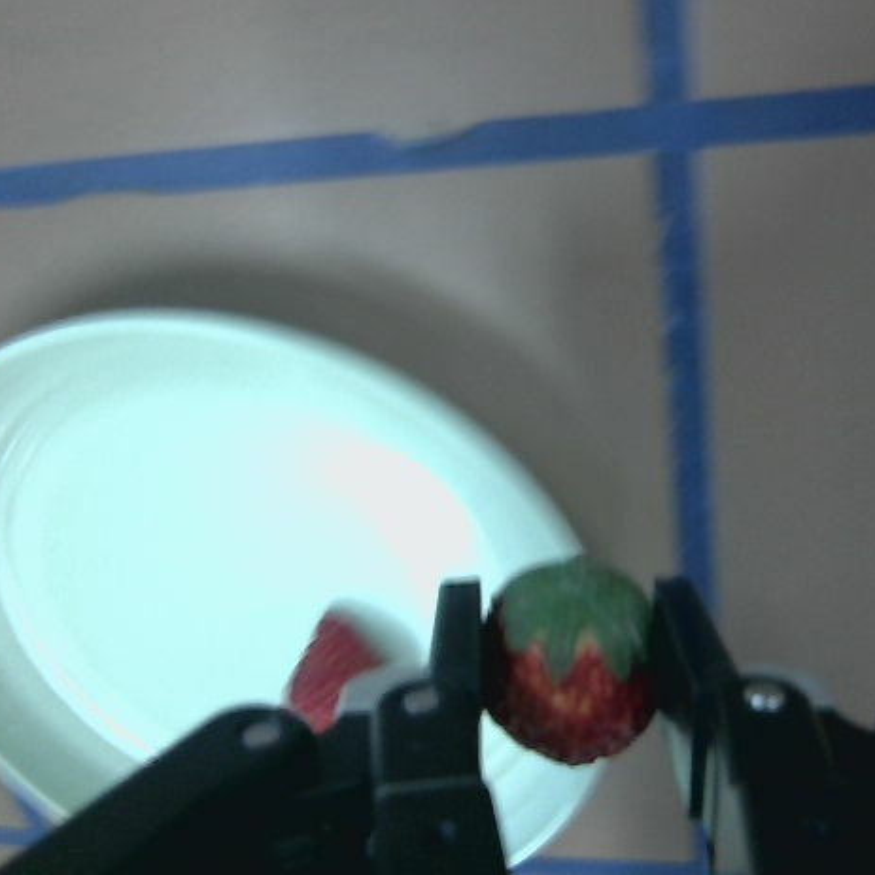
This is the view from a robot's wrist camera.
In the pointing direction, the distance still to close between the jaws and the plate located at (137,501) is 0.077 m.
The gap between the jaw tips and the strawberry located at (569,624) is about 0.024 m.
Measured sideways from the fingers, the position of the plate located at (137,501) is 0.112 m left.
